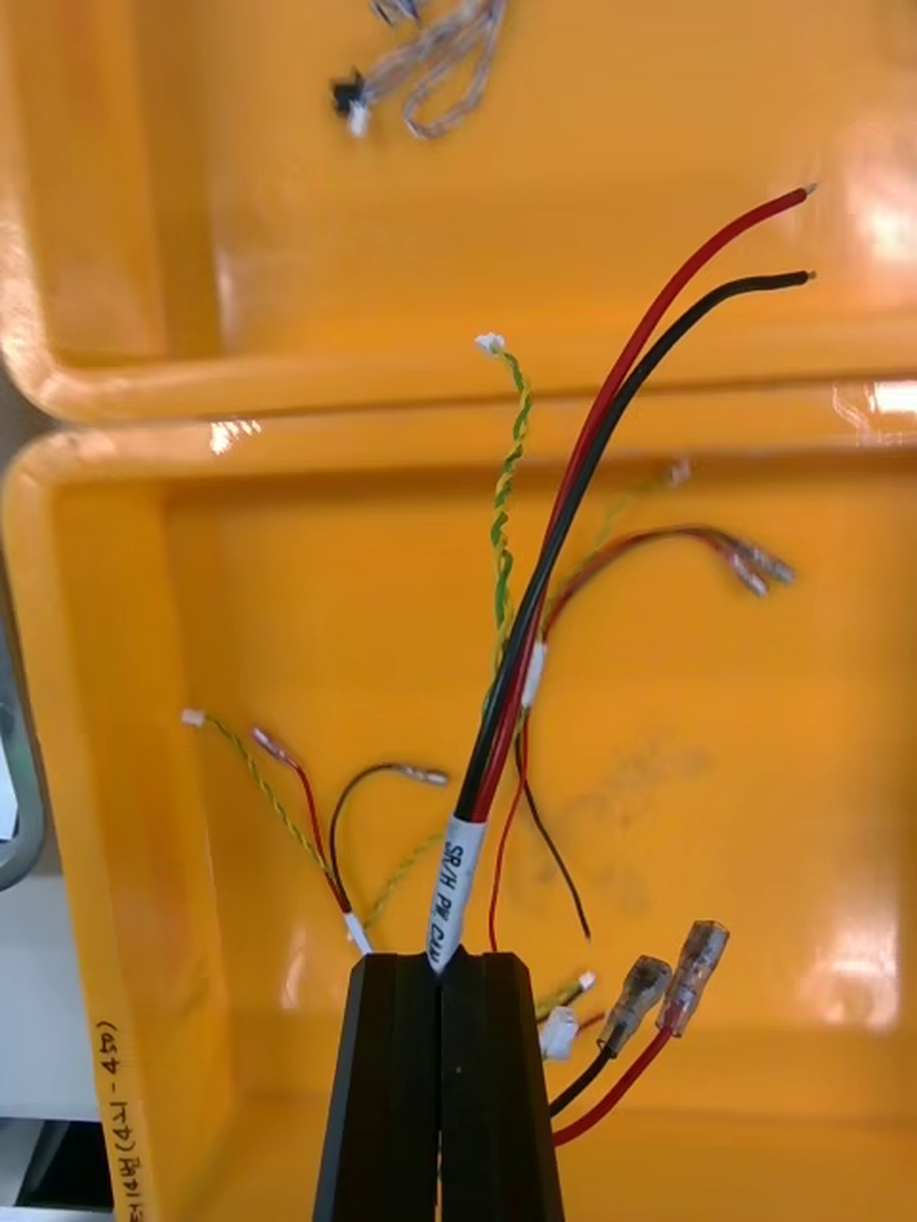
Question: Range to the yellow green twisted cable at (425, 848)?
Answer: 29.8 cm

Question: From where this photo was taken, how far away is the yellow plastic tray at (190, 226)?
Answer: 26.1 cm

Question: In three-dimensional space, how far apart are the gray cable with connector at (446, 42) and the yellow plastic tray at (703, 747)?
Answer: 25.5 cm

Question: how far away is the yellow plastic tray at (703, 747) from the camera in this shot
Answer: 28.0 cm

